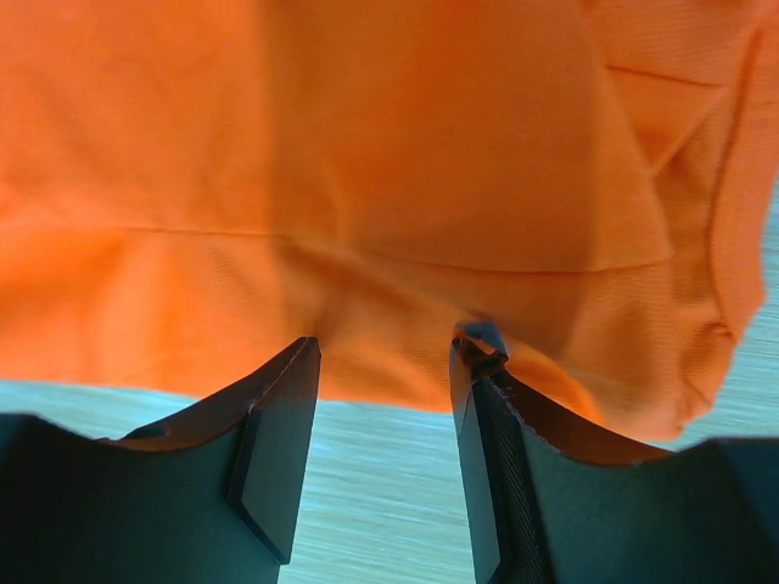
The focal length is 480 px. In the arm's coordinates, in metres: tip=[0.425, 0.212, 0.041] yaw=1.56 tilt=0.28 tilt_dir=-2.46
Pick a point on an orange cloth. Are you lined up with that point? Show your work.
Orange cloth: pixel (236, 177)
Spot straight below the gripper: (385, 339)
Gap right in the image ≈ -0.046 m
Gap up in the image ≈ 0.048 m
Image right, in the arm's axes = (cos(yaw), sin(yaw)) = (cos(1.56), sin(1.56)) = (0.011, 1.000)
Image up, in the arm's axes = (-sin(yaw), cos(yaw)) = (-1.000, 0.011)
Move = gap right × image right + gap up × image up = -0.046 × (0.011, 1.000) + 0.048 × (-1.000, 0.011) = (-0.049, -0.045) m
Target = tip + move = (0.425, 0.212) + (-0.049, -0.045) = (0.376, 0.167) m
Distance to move = √((-0.049)² + (-0.045)²) = 0.067 m
Lined up (within 0.02 m)? 0.067 ≥ 0.02, so no
